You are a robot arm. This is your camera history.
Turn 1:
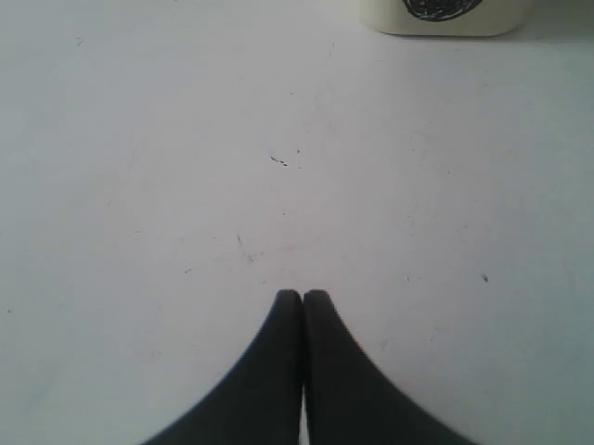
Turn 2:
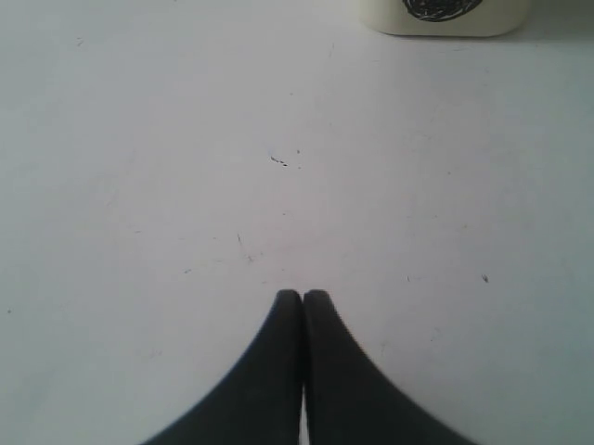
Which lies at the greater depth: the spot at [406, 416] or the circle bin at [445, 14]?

circle bin at [445, 14]

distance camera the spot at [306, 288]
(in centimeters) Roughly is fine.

25

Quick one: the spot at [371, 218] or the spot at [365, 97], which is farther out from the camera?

spot at [365, 97]

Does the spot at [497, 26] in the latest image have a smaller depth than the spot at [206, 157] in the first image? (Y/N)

N

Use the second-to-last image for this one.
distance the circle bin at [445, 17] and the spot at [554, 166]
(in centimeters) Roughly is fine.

16

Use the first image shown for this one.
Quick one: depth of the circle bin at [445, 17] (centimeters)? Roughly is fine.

39

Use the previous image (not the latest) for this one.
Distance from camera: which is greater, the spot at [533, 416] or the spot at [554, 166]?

spot at [554, 166]

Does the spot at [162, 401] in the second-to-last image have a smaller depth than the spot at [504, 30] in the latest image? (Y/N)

Y

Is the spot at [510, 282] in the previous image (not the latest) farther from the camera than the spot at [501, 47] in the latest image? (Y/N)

N

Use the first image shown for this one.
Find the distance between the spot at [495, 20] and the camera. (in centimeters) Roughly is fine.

39

